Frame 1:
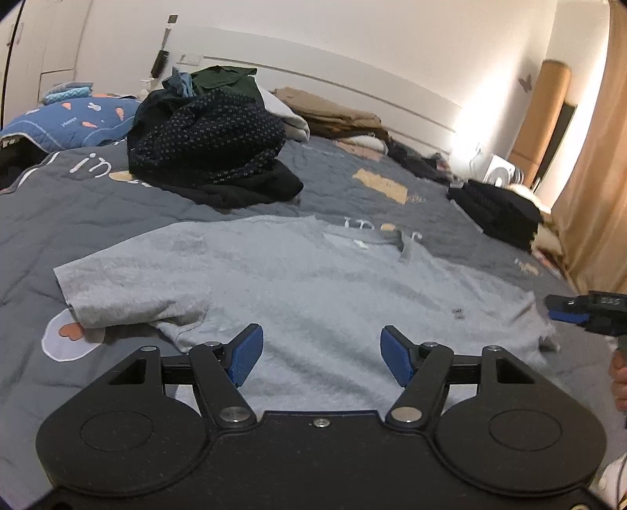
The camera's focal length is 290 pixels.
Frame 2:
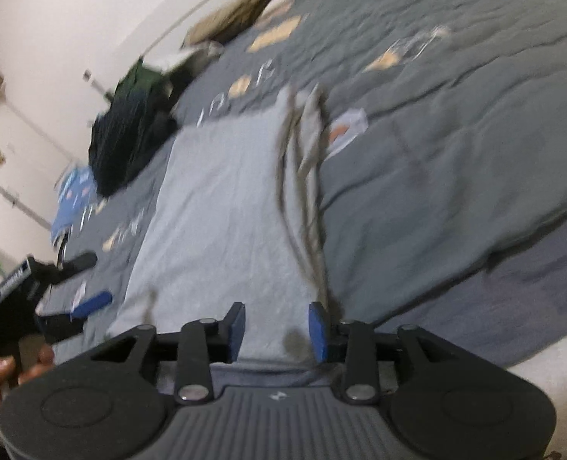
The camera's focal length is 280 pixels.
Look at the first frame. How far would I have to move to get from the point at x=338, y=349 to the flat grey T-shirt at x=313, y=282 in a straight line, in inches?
3.9 inches
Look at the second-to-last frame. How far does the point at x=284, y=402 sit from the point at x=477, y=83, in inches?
88.9 inches
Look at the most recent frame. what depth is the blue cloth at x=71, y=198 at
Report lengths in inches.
40.4 inches
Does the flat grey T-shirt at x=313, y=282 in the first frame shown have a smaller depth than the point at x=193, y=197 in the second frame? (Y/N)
N
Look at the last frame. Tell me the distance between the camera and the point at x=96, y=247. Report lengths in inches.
21.5 inches
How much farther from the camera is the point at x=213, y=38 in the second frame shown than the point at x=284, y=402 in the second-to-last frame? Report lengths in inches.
38.5 inches
